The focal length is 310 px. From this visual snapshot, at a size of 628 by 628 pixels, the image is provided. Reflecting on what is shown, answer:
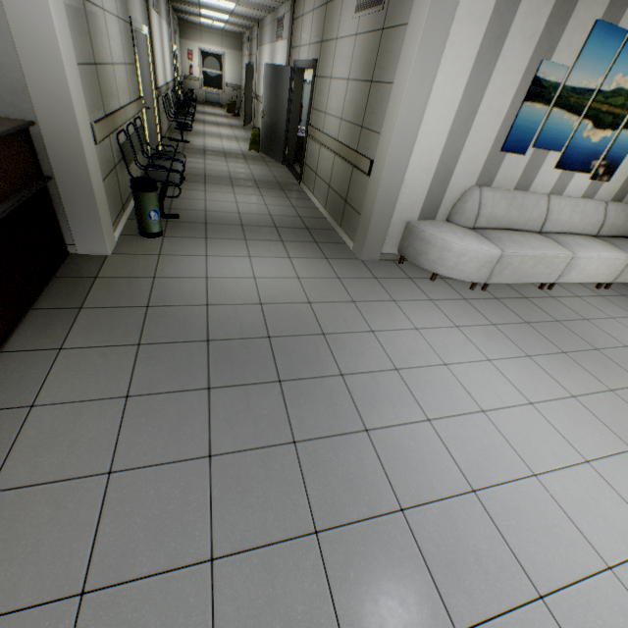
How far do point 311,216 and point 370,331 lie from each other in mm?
3071

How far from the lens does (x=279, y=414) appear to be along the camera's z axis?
2.11 metres

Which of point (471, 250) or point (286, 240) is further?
point (286, 240)

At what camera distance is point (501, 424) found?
7.71ft

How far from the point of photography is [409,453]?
6.65ft

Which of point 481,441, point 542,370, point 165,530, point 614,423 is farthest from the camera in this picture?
point 542,370

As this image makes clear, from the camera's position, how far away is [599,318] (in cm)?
403

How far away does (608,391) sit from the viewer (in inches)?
113

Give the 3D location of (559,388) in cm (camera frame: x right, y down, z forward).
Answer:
(219, 66, 279)

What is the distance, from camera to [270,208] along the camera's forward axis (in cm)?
539

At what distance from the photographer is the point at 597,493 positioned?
202cm

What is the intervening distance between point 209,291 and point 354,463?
6.87ft

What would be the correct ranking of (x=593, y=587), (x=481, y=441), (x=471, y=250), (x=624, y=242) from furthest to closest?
1. (x=624, y=242)
2. (x=471, y=250)
3. (x=481, y=441)
4. (x=593, y=587)

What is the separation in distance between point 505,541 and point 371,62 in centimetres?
484

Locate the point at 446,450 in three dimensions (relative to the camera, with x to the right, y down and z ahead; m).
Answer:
(0.88, 0.91, 2.09)

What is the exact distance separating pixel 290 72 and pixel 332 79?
273cm

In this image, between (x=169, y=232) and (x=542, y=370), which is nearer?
(x=542, y=370)

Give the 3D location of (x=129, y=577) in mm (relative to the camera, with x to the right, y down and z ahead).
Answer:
(-788, 1122, 1337)

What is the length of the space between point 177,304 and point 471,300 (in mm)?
3338

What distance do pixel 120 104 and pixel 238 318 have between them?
11.6 feet

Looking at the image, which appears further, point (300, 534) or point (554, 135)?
point (554, 135)

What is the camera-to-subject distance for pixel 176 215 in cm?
438

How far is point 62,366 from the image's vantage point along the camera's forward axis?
7.01ft
